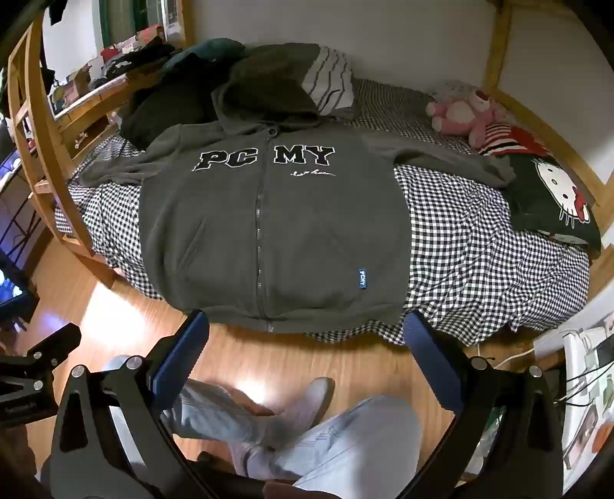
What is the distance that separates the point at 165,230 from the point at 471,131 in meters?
1.001

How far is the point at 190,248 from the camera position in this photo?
0.427m

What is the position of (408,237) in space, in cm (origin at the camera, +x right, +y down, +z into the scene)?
(18.2, -1.9, 39.6)

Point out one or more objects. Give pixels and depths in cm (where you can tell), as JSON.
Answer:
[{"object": "striped pillow", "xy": [330, 85], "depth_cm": 69.9}, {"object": "pink plush", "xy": [464, 111], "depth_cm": 62.5}, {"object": "Hello Kitty pillow", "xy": [553, 200]}]

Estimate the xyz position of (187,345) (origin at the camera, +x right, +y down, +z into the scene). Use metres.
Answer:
(-0.053, 0.043, 0.088)

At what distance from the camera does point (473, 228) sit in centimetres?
39.4

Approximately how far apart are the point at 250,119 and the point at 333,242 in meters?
0.461

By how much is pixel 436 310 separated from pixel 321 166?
0.389m

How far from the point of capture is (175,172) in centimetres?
48.7

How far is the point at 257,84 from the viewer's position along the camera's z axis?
1.921ft

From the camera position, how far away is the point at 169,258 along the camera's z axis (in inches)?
17.07

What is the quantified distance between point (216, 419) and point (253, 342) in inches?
14.12

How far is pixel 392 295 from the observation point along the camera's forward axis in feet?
1.266

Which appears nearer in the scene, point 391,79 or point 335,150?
point 335,150

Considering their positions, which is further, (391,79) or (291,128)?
(391,79)

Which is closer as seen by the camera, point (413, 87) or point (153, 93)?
point (153, 93)

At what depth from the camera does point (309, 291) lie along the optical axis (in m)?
0.407

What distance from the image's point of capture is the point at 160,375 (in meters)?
0.066
